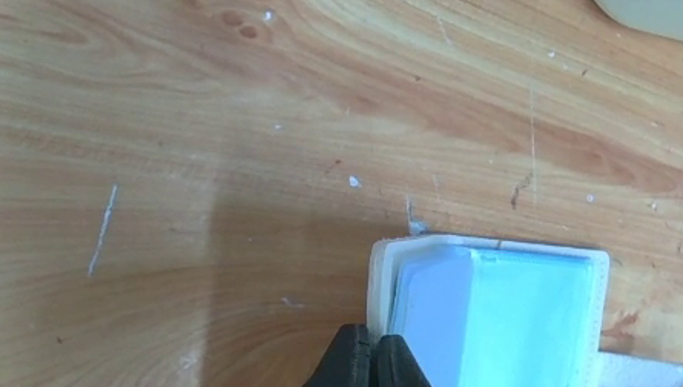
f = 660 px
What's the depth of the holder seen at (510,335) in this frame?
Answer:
Maybe 22.8 centimetres.
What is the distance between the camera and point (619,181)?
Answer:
Roughly 25.6 centimetres.
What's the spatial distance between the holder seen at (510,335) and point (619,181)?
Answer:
Straight line: 7.9 centimetres.
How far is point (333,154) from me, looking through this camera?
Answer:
The camera is 19.4 centimetres from point (333,154).
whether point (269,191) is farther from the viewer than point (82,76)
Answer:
yes
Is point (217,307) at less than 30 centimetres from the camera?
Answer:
yes
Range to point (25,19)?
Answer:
Maybe 15.4 centimetres.
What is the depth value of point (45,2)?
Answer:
15.6 centimetres from the camera.
